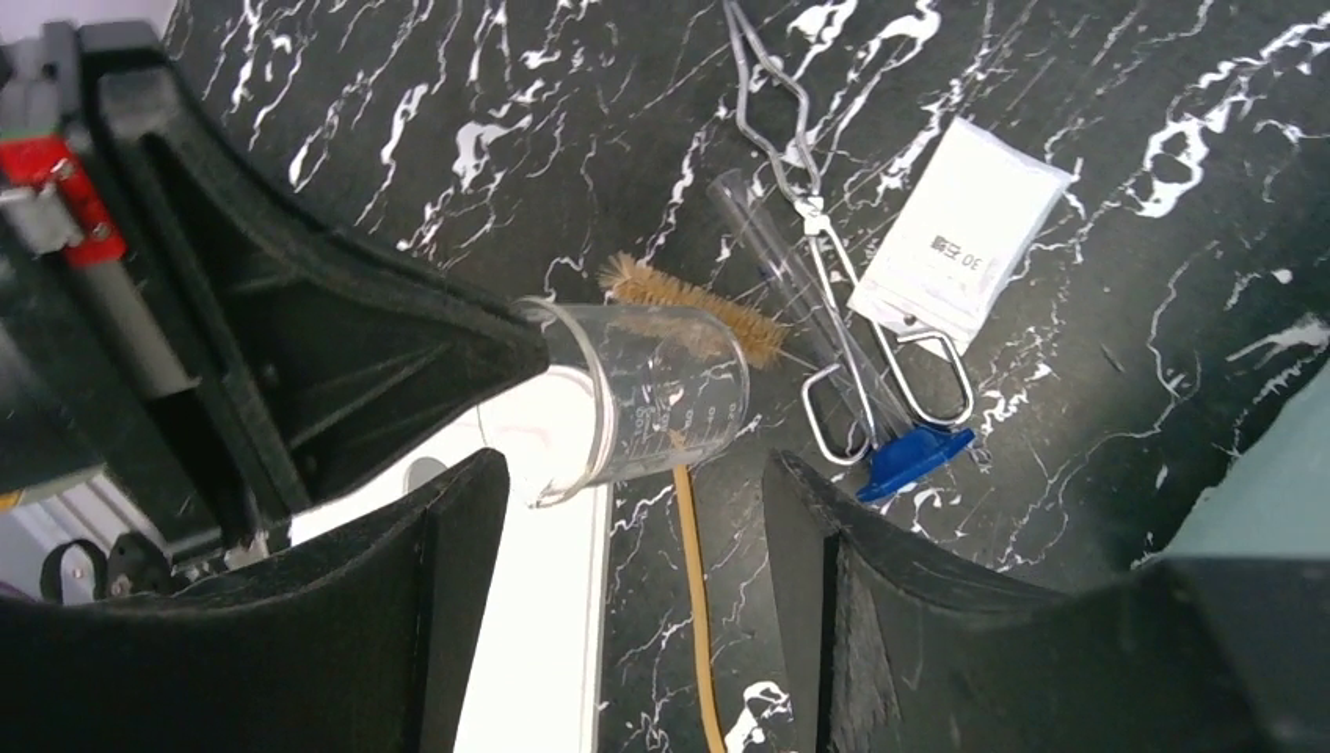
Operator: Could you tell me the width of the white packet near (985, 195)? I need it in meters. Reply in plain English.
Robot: In reality, the white packet near (985, 195) is 0.057 m wide.
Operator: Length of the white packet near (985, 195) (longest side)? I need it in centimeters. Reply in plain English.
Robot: The length of the white packet near (985, 195) is about 9.3 cm.
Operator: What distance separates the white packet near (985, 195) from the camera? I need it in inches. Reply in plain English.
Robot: From where the picture was taken, the white packet near (985, 195) is about 12.0 in away.
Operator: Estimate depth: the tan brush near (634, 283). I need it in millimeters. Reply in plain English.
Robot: The distance between the lens and the tan brush near (634, 283) is 341 mm.
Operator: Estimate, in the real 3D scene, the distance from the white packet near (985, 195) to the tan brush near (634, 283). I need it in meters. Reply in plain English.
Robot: Between the white packet near (985, 195) and the tan brush near (634, 283), the distance is 0.167 m.
